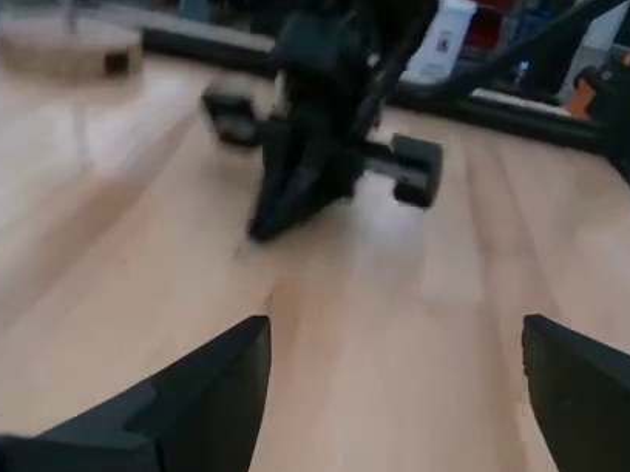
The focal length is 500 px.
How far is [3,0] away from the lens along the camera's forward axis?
3347 mm

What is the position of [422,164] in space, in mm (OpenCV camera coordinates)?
(71, -47, 325)

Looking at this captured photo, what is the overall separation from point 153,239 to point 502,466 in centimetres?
23.6

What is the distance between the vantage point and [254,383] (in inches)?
3.65

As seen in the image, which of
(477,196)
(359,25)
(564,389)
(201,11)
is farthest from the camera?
(201,11)

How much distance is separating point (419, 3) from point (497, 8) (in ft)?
11.169

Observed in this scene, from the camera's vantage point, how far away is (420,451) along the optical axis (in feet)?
0.716

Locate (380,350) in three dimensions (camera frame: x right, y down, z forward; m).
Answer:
(0.036, 0.062, 0.267)

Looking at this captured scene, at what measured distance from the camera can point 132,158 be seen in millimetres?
406

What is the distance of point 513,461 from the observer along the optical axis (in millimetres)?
219

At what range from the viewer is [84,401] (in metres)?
0.218

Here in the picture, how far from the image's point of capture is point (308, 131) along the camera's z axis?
34.4 centimetres

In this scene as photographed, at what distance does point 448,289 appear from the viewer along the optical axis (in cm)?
32.2

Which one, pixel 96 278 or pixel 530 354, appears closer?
pixel 530 354

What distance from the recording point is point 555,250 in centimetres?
38.7

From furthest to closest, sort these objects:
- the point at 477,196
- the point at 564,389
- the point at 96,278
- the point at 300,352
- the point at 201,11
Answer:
the point at 201,11
the point at 477,196
the point at 96,278
the point at 300,352
the point at 564,389

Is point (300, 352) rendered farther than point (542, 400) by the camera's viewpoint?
Yes

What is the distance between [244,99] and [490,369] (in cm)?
25.0

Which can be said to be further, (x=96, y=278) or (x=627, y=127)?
(x=627, y=127)

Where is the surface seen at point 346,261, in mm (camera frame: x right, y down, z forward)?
(22, 17, 332)

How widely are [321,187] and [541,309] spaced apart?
17.1 cm

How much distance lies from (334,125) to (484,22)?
3500 mm

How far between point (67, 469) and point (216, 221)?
309 millimetres
